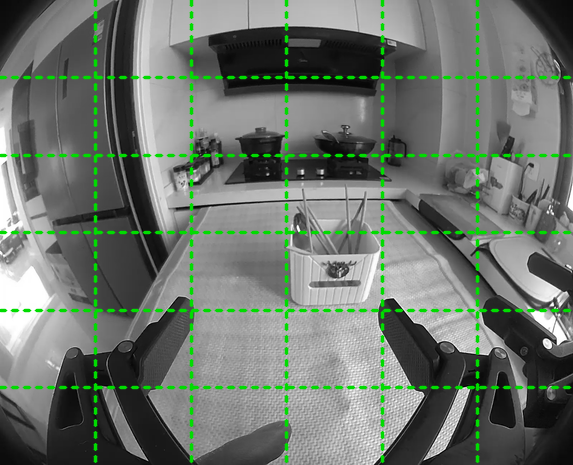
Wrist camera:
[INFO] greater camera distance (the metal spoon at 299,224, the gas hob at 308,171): The gas hob.
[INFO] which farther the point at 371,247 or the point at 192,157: The point at 192,157.
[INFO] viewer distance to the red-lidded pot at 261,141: 97.0 cm.
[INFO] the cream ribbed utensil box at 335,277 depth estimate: 38.3 cm.
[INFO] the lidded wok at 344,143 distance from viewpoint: 92.0 cm.
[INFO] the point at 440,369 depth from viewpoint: 5.4 cm.
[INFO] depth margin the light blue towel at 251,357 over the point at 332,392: 6.2 cm.
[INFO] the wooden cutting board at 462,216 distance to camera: 56.6 cm.
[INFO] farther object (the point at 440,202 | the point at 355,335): The point at 440,202.
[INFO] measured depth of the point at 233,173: 105.0 cm.
